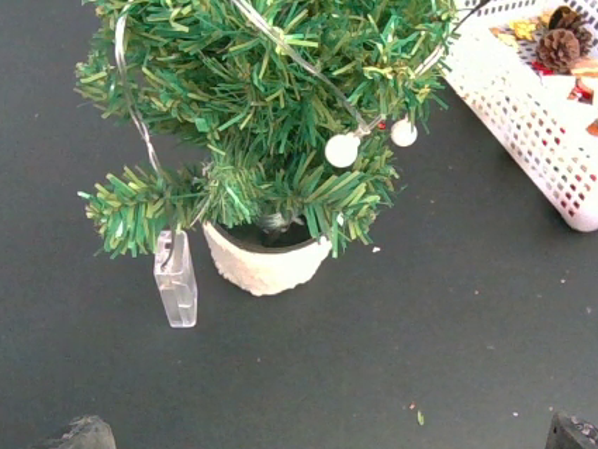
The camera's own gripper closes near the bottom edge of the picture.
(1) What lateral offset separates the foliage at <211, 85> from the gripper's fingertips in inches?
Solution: 2.2 inches left
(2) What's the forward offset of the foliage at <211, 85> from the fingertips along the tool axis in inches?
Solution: 7.1 inches
